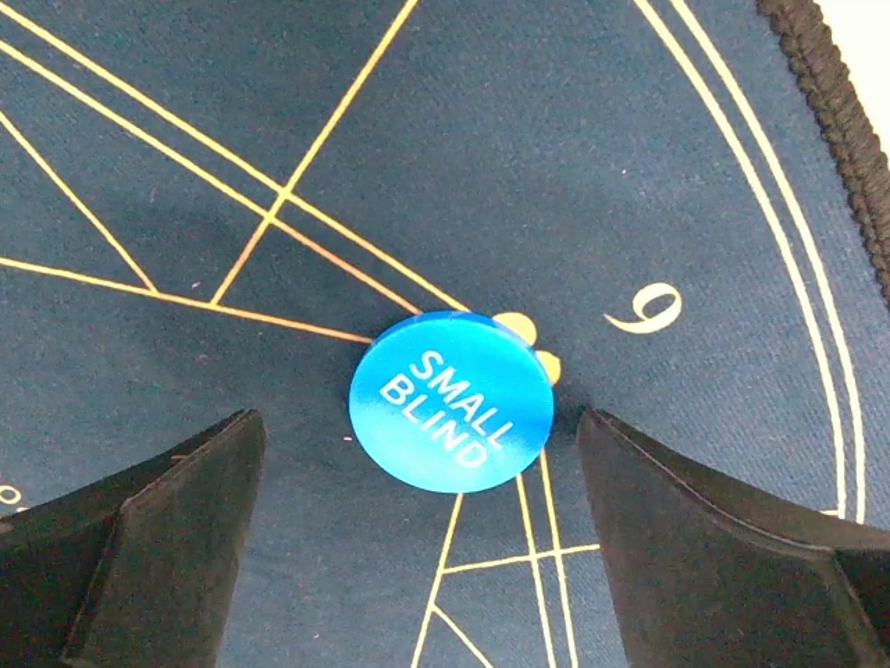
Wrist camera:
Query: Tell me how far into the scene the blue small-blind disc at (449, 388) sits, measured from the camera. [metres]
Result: 0.144
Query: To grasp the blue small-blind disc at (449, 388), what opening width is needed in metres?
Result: 0.049
